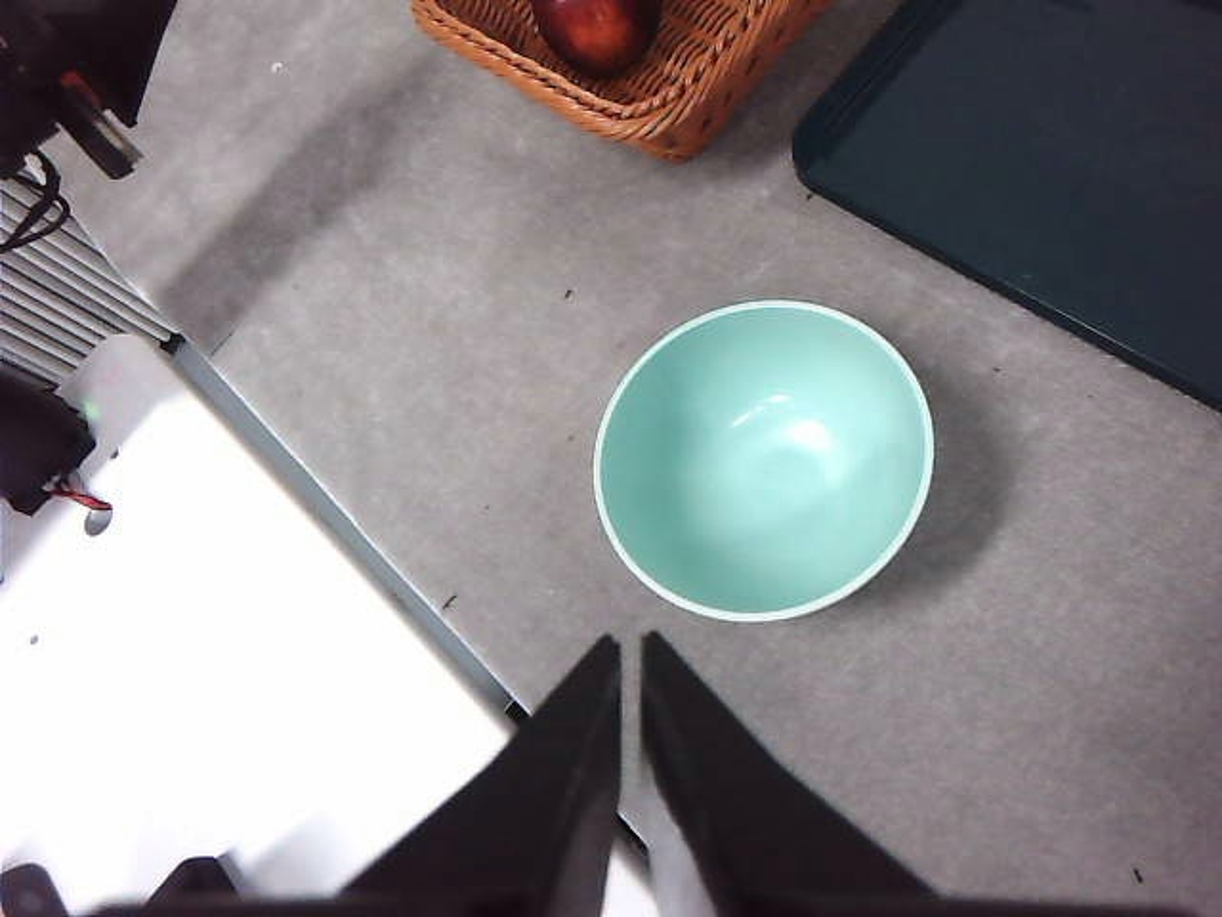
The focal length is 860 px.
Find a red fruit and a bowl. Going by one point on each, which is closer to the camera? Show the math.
Red fruit: at (600, 37), depth ≈ 41.6 cm
Bowl: at (766, 444), depth ≈ 35.9 cm
Comparison: 35.9 < 41.6
Answer: bowl
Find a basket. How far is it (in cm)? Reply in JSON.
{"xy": [673, 100], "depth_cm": 36.3}
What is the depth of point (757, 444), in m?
0.36
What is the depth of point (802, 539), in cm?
33.9
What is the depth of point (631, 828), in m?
0.33
